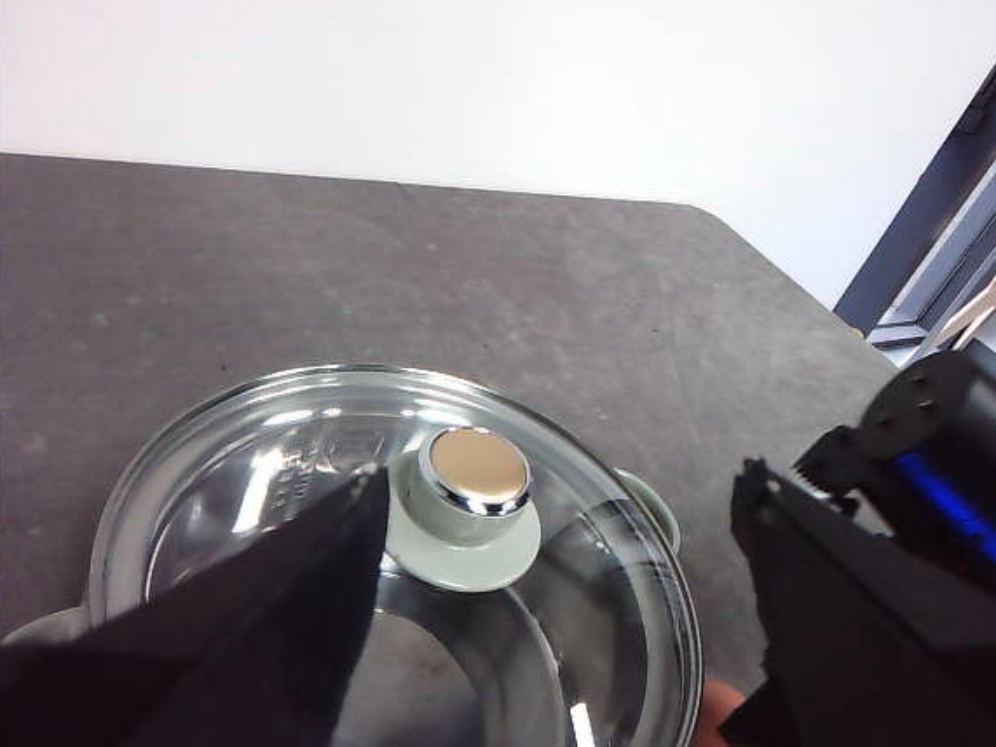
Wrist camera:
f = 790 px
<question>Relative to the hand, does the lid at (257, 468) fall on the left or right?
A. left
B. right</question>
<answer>A.</answer>
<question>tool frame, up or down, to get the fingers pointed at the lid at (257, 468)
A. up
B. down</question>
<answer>B.</answer>
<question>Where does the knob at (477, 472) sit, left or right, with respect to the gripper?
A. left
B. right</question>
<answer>A.</answer>
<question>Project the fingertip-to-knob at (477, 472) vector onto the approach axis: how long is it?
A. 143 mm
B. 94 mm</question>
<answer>A.</answer>
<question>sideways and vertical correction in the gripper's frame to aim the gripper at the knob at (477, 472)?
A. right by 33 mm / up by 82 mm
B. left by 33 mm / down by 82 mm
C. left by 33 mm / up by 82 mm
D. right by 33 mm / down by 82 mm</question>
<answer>B.</answer>
